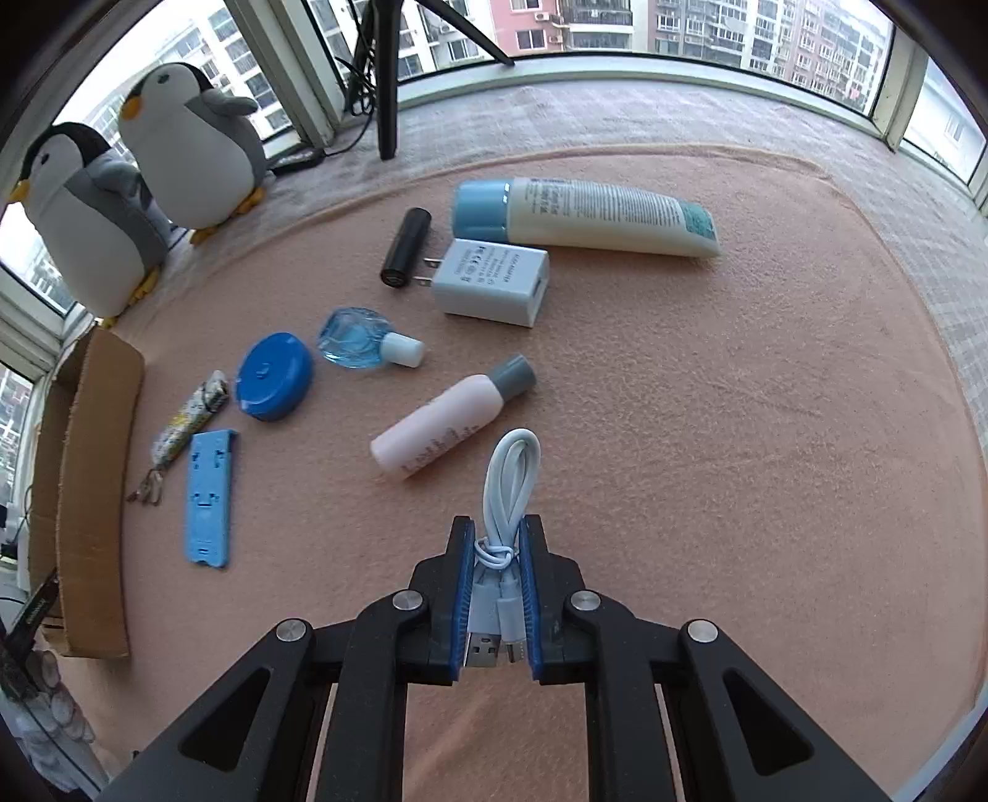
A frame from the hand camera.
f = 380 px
Input: Okay, and how long is the pink bottle seen at (x=440, y=424), in centimetres? Tell me briefly.
Output: Maybe 7.2cm.
Input: How wide does the pink bottle seen at (x=440, y=424) measure, in centimetres? Tell me briefly.
Output: roughly 2.0cm
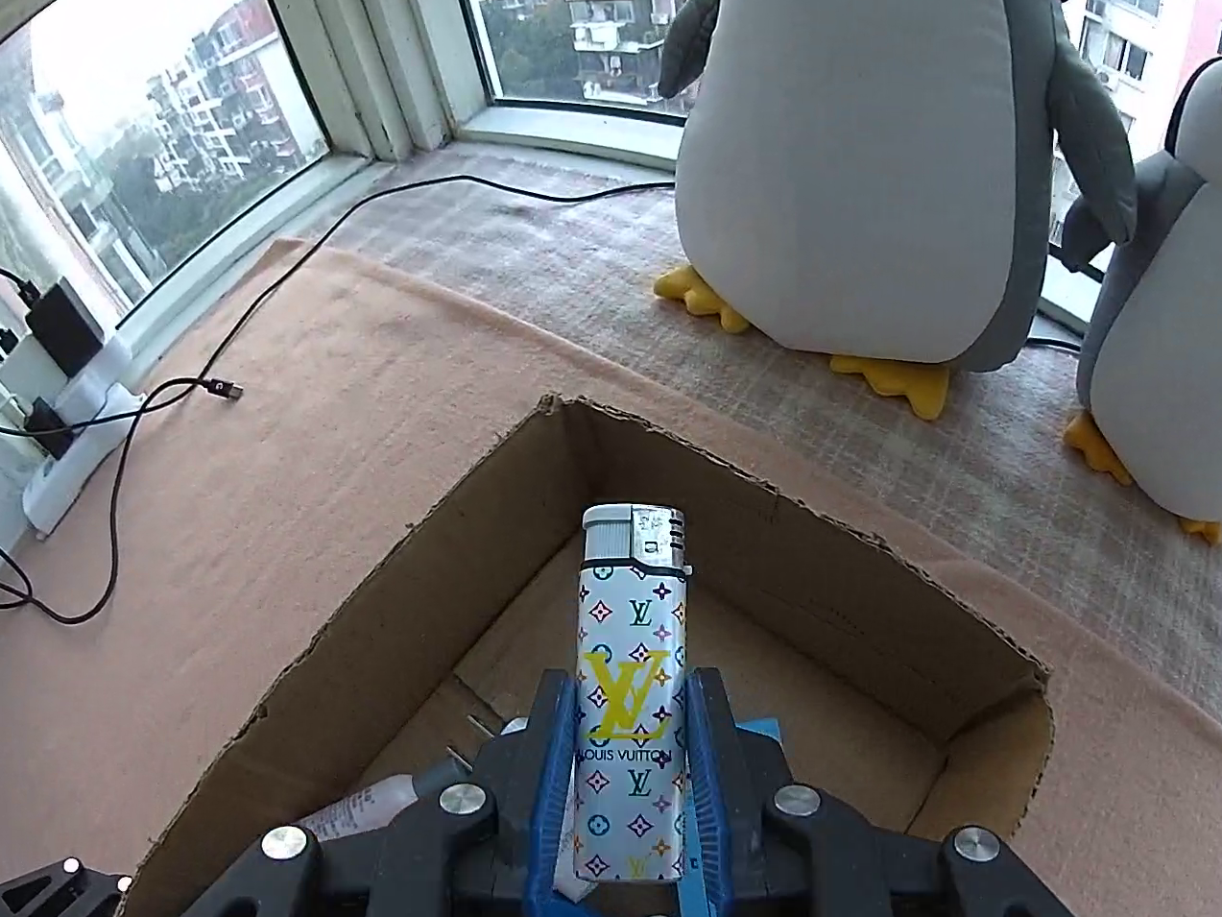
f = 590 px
Input: How wide does the lighter seen at (x=628, y=834) measure, in centimetres? Tell me briefly.
Output: roughly 2.0cm
